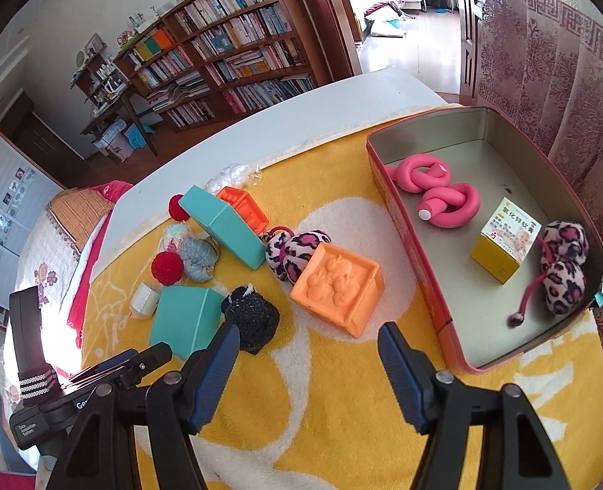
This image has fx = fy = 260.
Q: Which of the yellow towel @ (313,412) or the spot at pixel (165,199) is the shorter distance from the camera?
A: the yellow towel @ (313,412)
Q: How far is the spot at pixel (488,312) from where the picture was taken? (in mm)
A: 172 millimeters
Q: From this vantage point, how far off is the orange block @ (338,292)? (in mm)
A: 184 millimeters
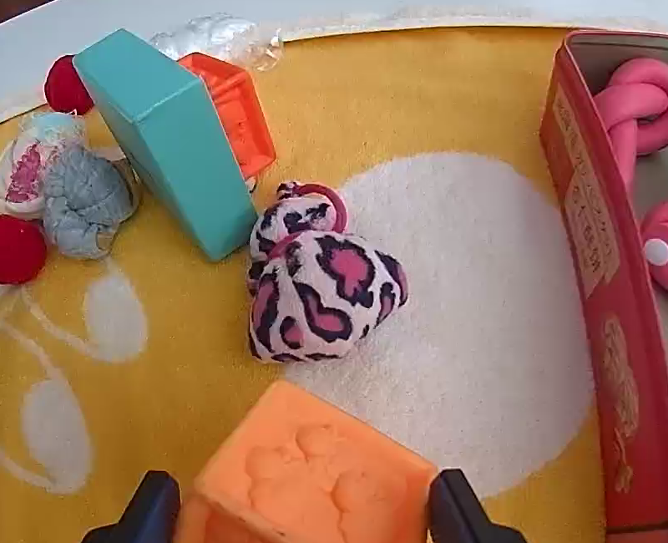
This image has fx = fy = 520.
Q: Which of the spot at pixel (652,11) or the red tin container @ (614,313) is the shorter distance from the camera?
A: the red tin container @ (614,313)
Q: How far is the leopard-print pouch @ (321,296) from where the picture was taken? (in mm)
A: 172 millimeters
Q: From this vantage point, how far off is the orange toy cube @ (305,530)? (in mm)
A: 98 millimeters
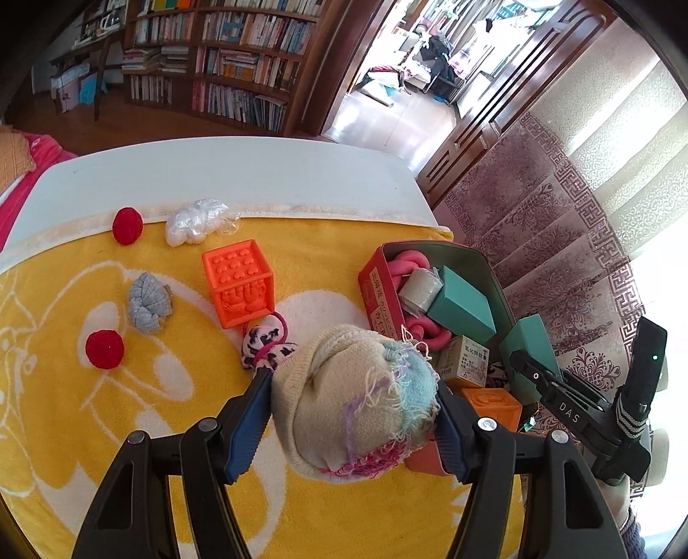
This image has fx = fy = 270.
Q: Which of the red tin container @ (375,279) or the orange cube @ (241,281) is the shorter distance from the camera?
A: the orange cube
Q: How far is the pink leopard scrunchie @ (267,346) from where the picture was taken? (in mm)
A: 212 millimeters
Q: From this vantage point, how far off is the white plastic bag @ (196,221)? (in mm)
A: 235 millimeters
